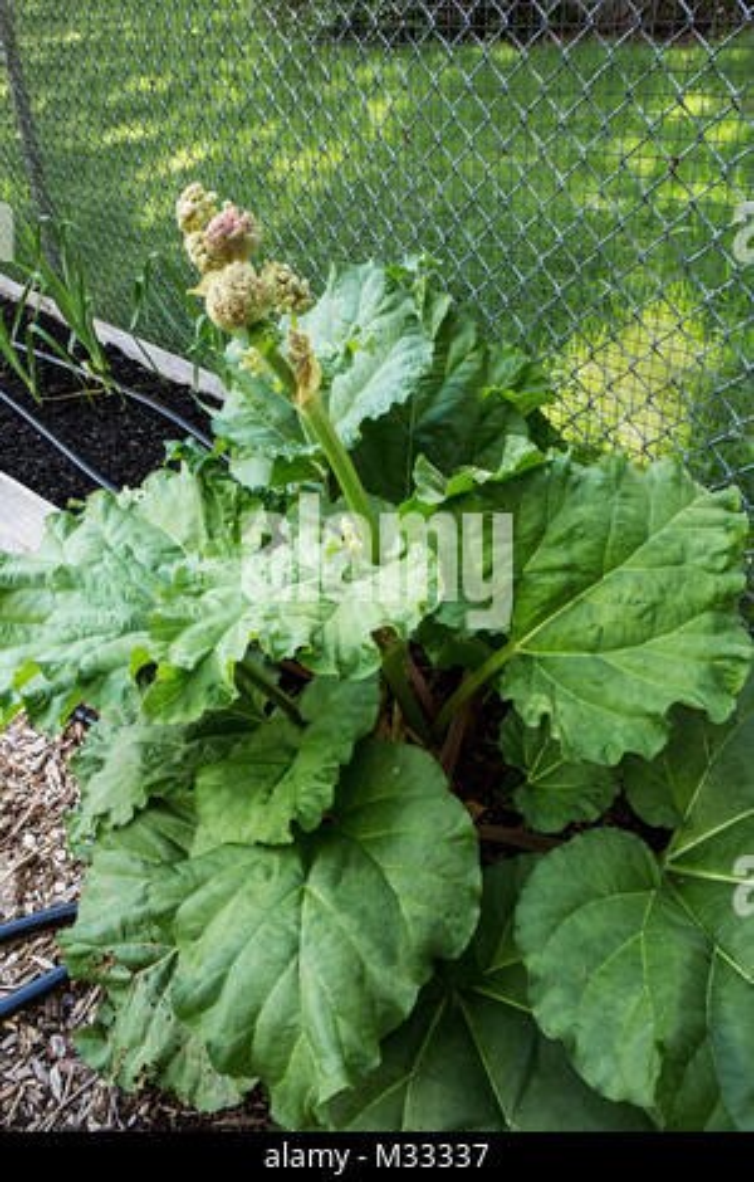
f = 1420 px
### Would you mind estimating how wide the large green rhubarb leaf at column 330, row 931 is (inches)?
9.5 in

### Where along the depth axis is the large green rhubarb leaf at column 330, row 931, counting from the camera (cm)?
138.0 cm

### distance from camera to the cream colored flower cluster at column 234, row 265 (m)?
1.260 m

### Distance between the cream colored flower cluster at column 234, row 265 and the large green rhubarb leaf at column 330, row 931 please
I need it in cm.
63.5 cm

